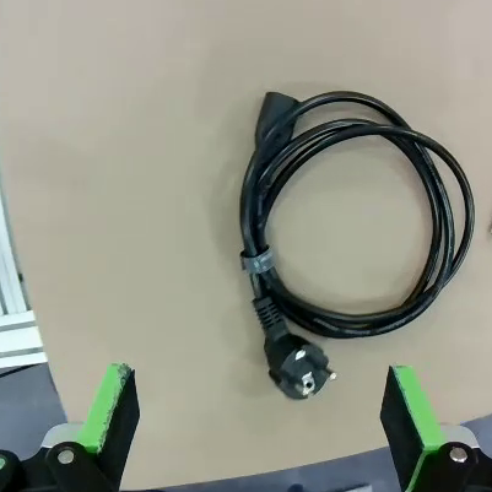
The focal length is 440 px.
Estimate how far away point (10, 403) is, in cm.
133.5
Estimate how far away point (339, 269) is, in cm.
29.1
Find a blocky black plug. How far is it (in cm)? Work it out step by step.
Position in the image: (299, 371)
Opposite edges: (256, 313), (317, 390)
Apparent span = √((317 − 256)² + (390 − 313)²) = 98 px
Actual span ≈ 6.2 cm
Distance from the camera = focal length × actual span ÷ apparent span = 440 × 6.2 ÷ 98 = 27.8 cm
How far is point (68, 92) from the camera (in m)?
0.257
